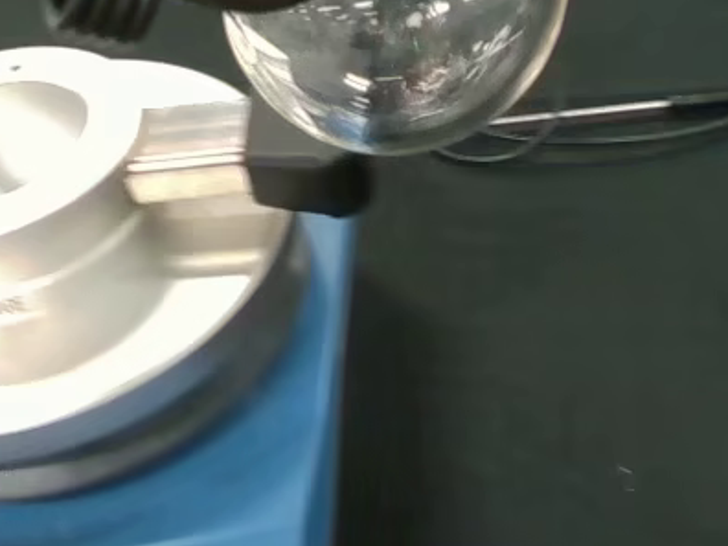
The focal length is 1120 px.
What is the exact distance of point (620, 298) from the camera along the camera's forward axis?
1.207 ft

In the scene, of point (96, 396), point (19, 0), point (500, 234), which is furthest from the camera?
point (19, 0)

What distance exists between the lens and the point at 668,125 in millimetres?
428

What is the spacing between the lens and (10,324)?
0.895 feet

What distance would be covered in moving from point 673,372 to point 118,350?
172 millimetres

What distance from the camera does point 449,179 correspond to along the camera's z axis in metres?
0.422

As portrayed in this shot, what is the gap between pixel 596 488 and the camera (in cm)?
31.8

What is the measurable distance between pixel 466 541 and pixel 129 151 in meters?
0.138

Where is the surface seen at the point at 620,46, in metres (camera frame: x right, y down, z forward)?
(0.106, -0.094, 0.470)

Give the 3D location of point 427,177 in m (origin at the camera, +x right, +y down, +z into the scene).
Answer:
(0.024, -0.036, 0.424)

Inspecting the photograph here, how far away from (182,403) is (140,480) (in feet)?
0.086

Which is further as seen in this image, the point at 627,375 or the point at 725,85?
the point at 725,85

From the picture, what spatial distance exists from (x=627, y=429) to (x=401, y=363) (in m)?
0.072

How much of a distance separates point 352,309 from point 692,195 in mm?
127

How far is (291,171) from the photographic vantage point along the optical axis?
0.261m

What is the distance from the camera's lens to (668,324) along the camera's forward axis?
0.358 meters

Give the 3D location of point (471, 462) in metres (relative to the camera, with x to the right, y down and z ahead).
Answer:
(0.031, 0.055, 0.327)

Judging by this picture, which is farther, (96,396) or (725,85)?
(725,85)

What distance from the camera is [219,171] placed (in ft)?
0.896

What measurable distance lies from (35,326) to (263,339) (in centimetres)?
5.6

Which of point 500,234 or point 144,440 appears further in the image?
point 500,234

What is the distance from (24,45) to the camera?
54.5 cm

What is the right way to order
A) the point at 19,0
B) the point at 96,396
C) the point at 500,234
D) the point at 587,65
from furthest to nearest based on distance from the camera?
the point at 19,0 > the point at 587,65 > the point at 500,234 > the point at 96,396
